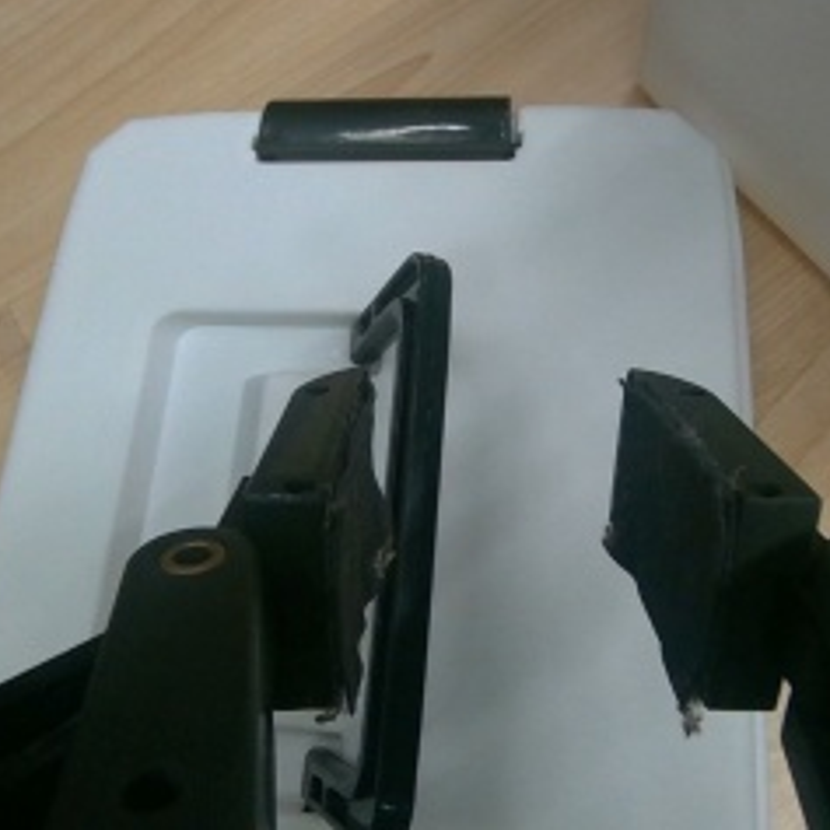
Question: Confirm or deny: the black clip is wider than 3 centimetres.
Answer: nope

Question: Kindly provide the distance between the white lid at [215, 253] and the black clip at [386, 124]. Measure in centimeters. Number only.
Answer: 5.6

Question: Can you estimate how long the black clip is? Measure in centimeters. Number only.
Answer: 6.7

